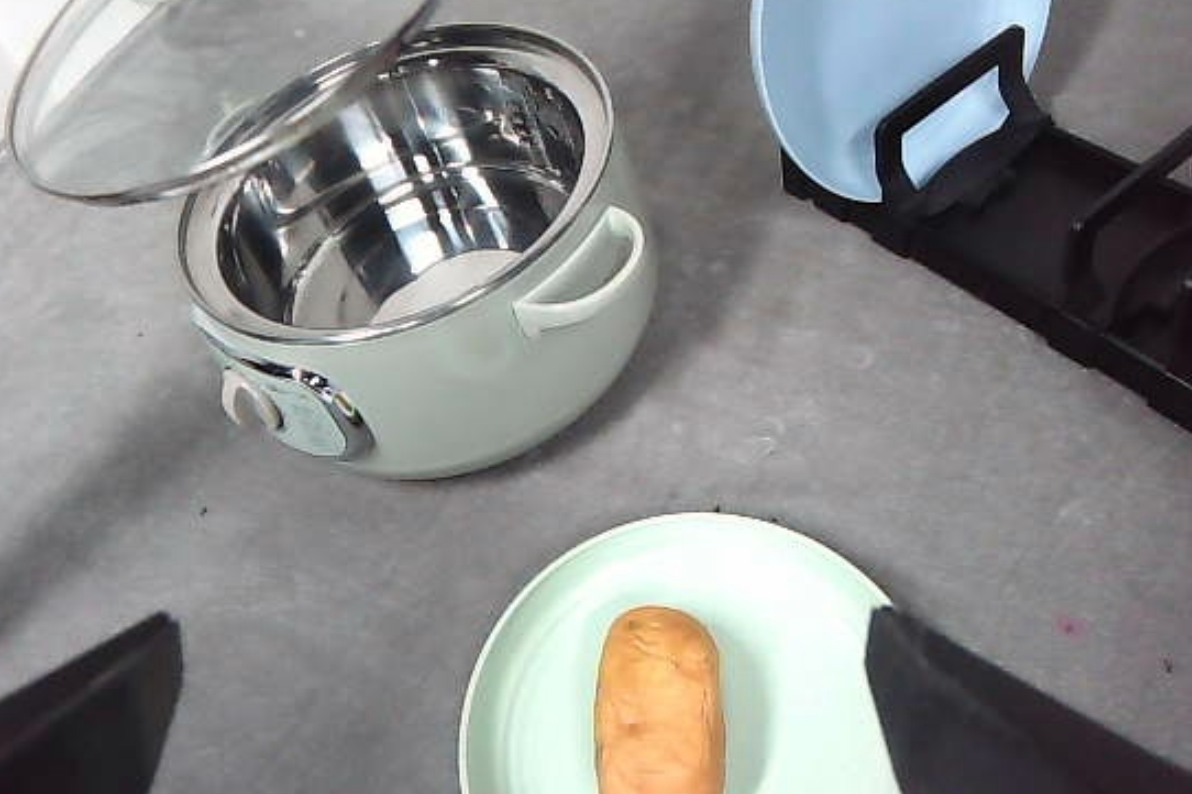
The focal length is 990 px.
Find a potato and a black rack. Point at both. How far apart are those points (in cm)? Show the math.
Potato: at (660, 724), depth: about 39.2 cm
Black rack: at (1069, 236), depth: about 45.9 cm
Offset across the image: about 28.3 cm
Depth offset = 45.9 - 39.2 = 6.7 cm
Total distance = sqrt(offset across the image^2 + depth offset^2) = sqrt(28.3^2 + 6.7^2) = 29.1 cm
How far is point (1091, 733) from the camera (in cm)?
9.2
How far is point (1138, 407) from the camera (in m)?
0.471
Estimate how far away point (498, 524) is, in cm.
52.6
